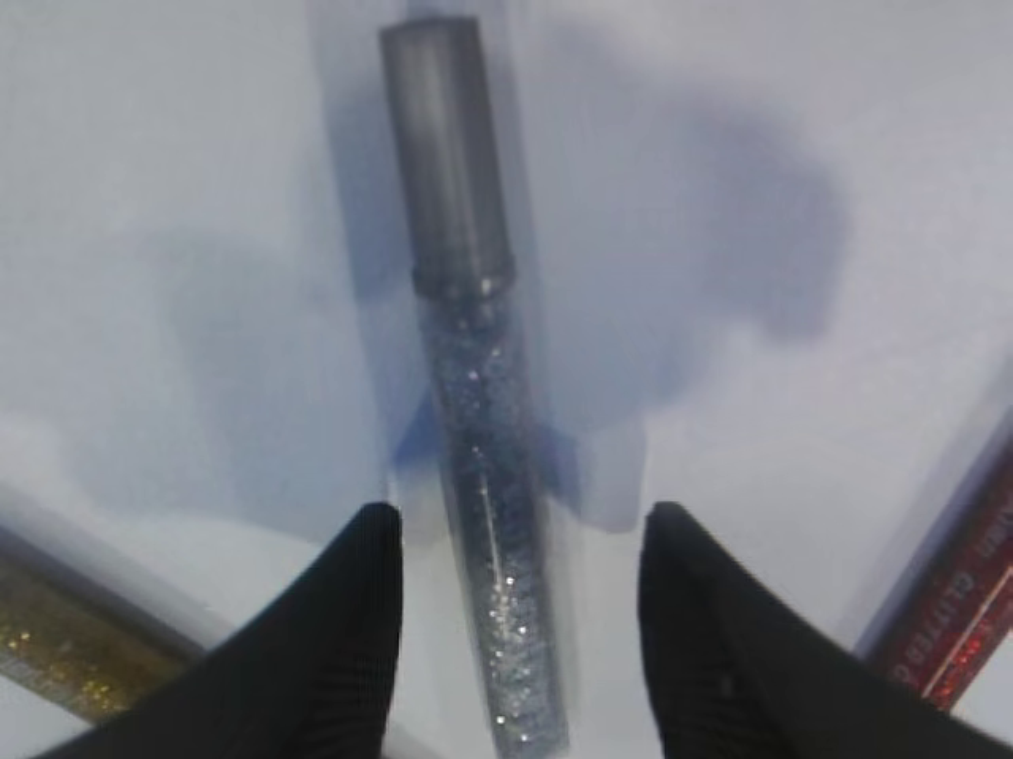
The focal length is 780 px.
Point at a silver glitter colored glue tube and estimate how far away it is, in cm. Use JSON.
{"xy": [462, 332], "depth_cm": 10.4}
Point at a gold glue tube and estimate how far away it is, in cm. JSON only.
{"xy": [56, 641], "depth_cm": 11.7}
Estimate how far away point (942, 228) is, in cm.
11.4
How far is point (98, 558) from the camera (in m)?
0.12
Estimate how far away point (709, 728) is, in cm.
8.6
